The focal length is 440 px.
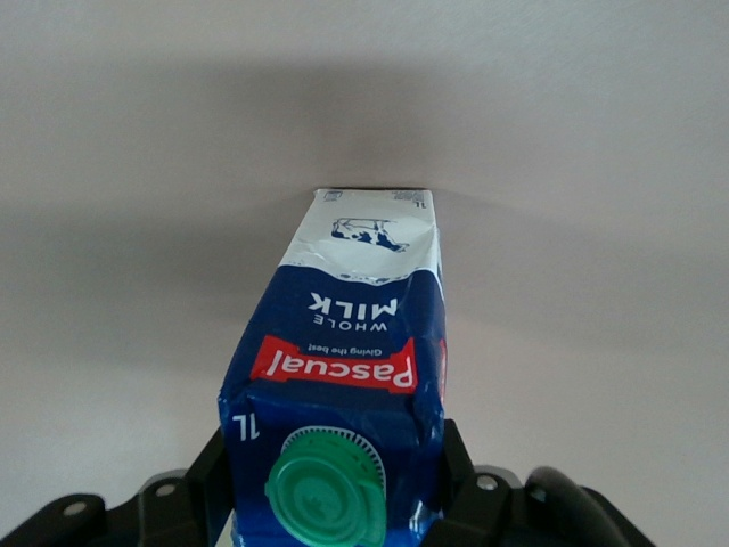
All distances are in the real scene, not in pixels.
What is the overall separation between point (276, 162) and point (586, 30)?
0.194m

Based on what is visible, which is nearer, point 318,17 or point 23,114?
point 318,17

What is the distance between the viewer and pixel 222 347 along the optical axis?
36.0cm

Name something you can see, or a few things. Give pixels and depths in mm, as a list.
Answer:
- green cap (325, 490): 108 mm

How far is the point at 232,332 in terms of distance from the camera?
352 mm

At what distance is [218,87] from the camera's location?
0.874ft

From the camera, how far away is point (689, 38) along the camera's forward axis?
23.6 centimetres

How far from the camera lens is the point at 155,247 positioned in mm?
322

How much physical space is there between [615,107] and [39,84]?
352 millimetres

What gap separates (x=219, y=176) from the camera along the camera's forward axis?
29.3 cm

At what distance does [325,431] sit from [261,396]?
0.018 meters

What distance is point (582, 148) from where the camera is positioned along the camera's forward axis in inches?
10.48

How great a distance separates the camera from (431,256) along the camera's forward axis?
0.173 meters

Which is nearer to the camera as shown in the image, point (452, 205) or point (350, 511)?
point (350, 511)

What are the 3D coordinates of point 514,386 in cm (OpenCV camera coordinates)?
(11.9, 9.0, 35.5)

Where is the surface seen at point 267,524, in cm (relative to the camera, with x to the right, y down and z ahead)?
(-2.7, 6.8, 11.9)

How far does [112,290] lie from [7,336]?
0.390 ft

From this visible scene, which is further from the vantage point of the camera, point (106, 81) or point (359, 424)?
point (106, 81)
